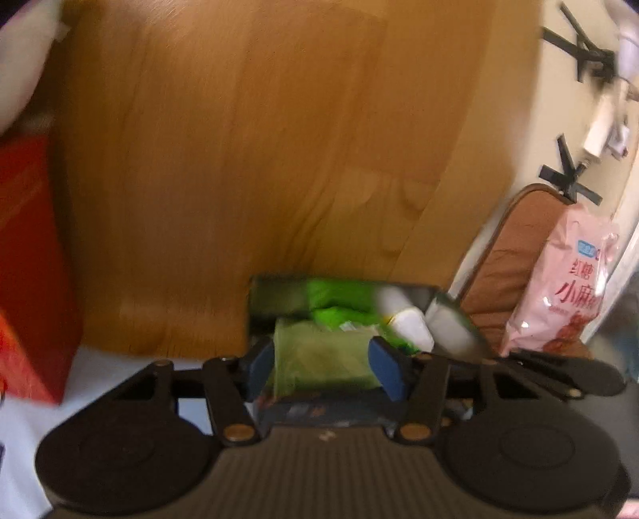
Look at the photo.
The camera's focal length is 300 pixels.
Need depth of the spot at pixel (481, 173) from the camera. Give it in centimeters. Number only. 24
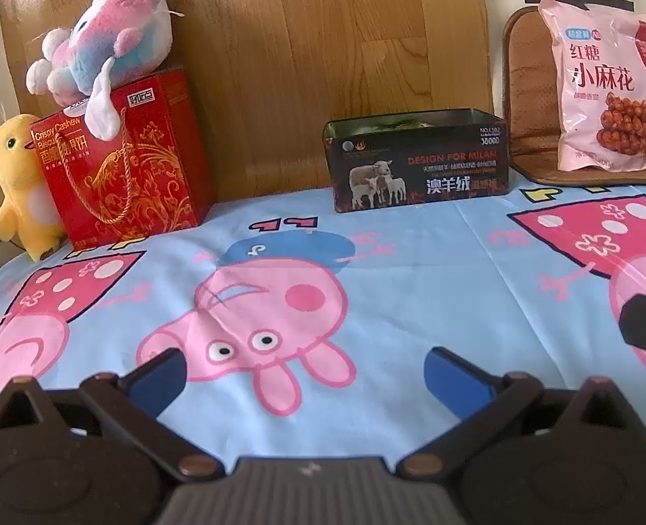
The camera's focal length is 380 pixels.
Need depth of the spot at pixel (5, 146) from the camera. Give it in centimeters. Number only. 38
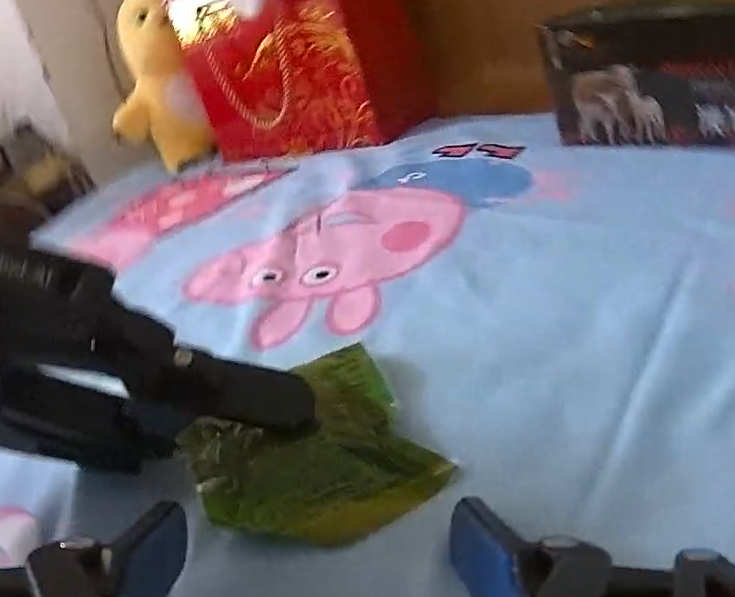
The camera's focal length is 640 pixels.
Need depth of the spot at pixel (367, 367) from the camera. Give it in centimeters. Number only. 22
